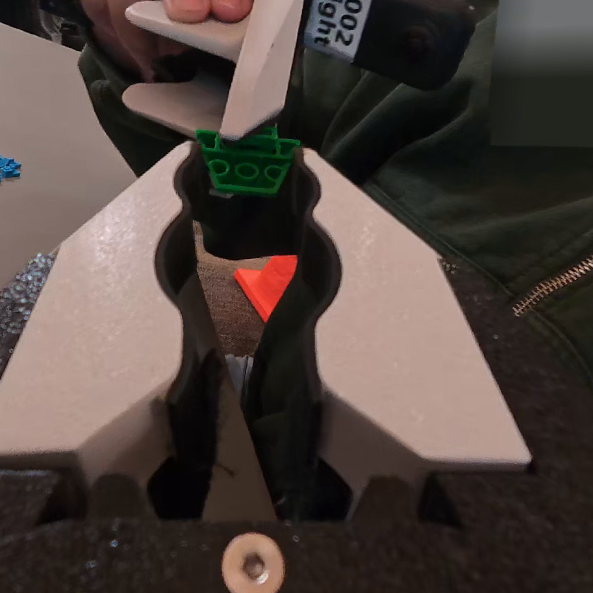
[request] Compared with the grey table at [2, 67], is the spot at pixel [132, 518] closer to the camera? Yes or no?
[reply] Yes.
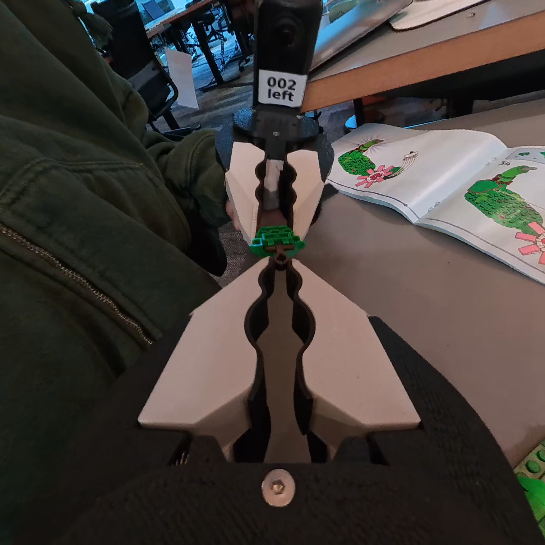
[request] Compared with the spot at pixel [183, 527], is the spot at pixel [289, 369] closer to the camera? Yes or no?
[reply] No.
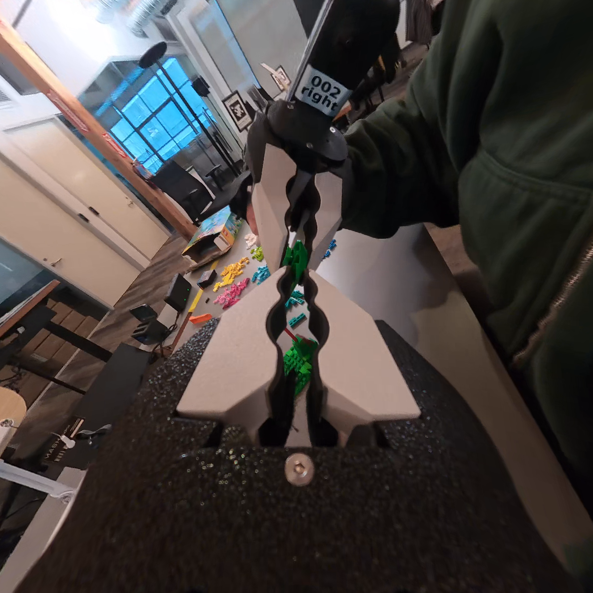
[request] Compared with the green leaf-shaped build at [298, 357], is the grey table at [369, 256] closer to the camera? Yes or no?
[reply] No.
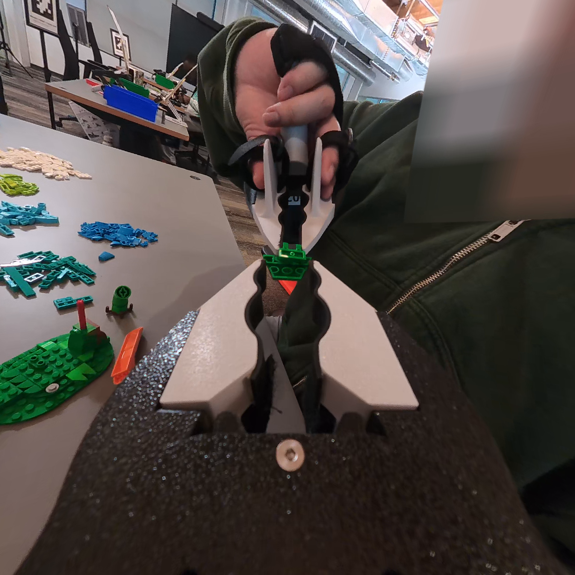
[request] Compared with the blue bin at [130, 105], is the spot at pixel [154, 1] closer to the camera? Yes or no?
[reply] No.
